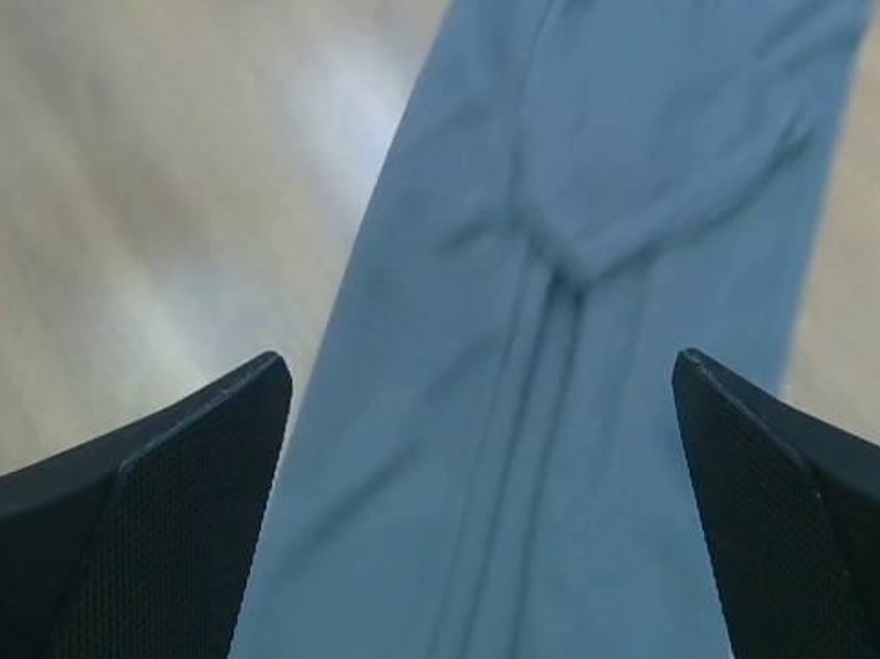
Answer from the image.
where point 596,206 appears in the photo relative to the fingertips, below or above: Above.
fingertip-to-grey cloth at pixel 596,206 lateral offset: Right: 5.2 cm.
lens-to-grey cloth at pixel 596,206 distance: 35.2 cm.
